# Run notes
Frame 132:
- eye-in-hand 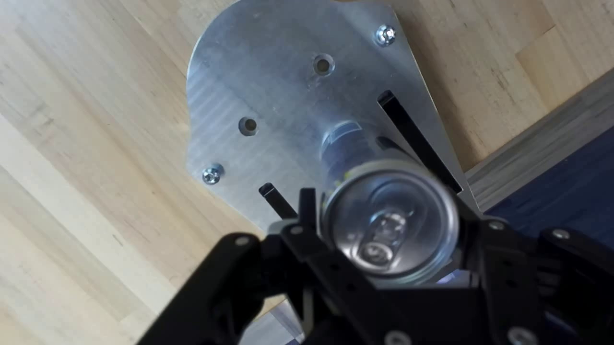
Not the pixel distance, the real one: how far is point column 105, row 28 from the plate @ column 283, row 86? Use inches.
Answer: ~5.6 in.
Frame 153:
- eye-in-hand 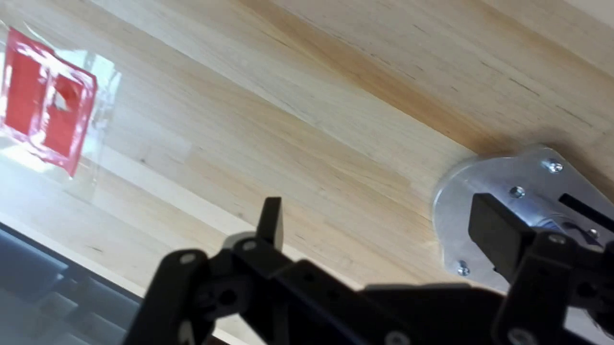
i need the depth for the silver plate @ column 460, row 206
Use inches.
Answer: ~16.3 in.
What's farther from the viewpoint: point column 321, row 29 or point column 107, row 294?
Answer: Point column 107, row 294.
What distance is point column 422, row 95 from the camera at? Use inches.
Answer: ~15.7 in.
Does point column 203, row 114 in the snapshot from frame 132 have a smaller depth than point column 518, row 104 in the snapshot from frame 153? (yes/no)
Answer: Yes.
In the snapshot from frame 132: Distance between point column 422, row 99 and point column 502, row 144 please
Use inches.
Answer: ~3.3 in.
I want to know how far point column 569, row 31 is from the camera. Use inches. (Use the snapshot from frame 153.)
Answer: ~14.0 in.
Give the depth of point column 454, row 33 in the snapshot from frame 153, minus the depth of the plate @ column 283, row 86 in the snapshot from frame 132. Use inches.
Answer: 4.8 in.
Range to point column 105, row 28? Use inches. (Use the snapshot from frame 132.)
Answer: ~10.3 in.
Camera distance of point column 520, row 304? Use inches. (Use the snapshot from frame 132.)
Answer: ~3.1 in.
